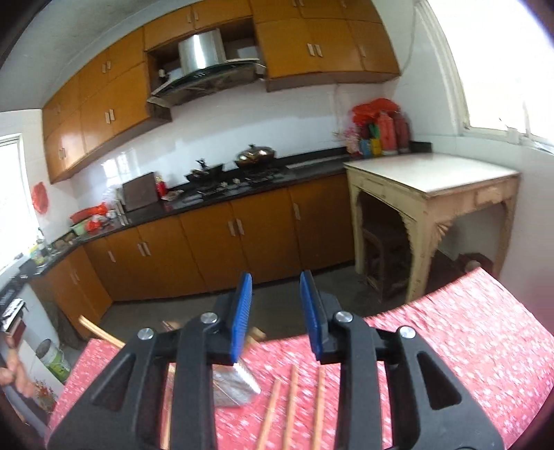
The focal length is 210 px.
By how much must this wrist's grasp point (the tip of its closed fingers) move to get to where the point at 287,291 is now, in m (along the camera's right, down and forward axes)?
(0.080, 0.428, 1.322)

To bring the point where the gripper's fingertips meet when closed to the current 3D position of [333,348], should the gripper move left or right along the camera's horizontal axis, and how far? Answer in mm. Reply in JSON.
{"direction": "right", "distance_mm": 20}

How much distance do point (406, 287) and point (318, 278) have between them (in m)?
0.650

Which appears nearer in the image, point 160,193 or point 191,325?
point 191,325

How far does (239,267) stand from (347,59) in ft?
5.764

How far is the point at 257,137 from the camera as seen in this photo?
66.62 inches

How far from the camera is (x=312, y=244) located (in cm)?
145.6

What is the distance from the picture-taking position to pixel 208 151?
1.701 metres

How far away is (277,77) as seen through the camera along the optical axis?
3.983 feet

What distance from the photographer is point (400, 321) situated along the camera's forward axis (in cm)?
36.3

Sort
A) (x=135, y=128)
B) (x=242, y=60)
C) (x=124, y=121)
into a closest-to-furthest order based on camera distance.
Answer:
(x=242, y=60) < (x=124, y=121) < (x=135, y=128)

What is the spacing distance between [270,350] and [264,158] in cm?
126.8

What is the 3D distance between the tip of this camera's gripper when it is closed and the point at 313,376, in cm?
29.8

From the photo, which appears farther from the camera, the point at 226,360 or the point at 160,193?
the point at 160,193

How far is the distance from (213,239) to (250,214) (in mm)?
309

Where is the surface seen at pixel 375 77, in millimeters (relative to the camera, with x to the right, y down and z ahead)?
(849, -1267, 1343)

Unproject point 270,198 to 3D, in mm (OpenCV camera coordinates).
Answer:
(-36, -168, 1313)

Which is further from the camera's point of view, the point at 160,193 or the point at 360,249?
the point at 160,193

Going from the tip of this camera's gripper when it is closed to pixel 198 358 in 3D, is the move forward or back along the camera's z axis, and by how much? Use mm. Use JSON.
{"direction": "back", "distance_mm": 73}

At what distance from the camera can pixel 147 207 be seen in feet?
5.418

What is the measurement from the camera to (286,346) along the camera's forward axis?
1.254ft

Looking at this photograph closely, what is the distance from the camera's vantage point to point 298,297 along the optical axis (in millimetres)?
1378

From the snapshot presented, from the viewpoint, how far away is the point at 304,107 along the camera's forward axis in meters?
1.618

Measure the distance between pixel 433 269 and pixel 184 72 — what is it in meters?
2.349

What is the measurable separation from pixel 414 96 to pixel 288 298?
1.836m

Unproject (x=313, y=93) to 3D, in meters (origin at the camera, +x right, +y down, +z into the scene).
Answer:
(0.326, -1.148, 1.576)

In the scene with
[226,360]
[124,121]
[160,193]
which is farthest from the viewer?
[160,193]
